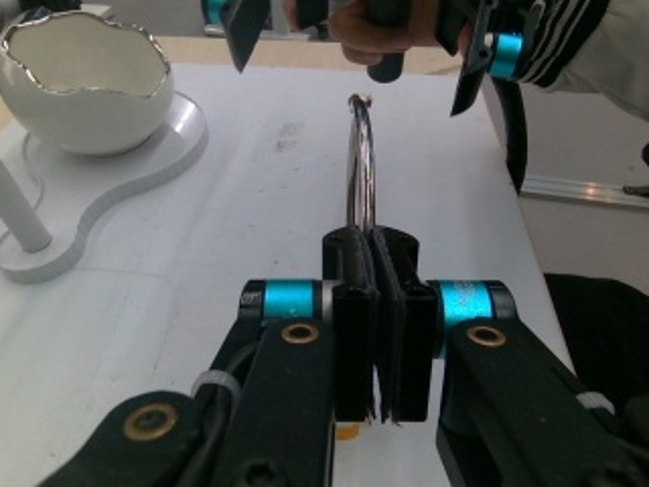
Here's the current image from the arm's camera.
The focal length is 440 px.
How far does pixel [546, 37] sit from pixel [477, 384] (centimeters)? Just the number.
27.7
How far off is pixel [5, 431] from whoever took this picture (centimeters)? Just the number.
24.8
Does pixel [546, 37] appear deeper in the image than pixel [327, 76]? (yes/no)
no
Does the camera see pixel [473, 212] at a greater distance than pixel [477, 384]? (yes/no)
yes
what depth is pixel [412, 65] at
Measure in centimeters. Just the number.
55.1
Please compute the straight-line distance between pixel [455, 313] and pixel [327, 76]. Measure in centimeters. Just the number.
49.5
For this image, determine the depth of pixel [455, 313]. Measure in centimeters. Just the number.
7.8
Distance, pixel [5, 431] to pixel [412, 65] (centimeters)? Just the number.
53.5
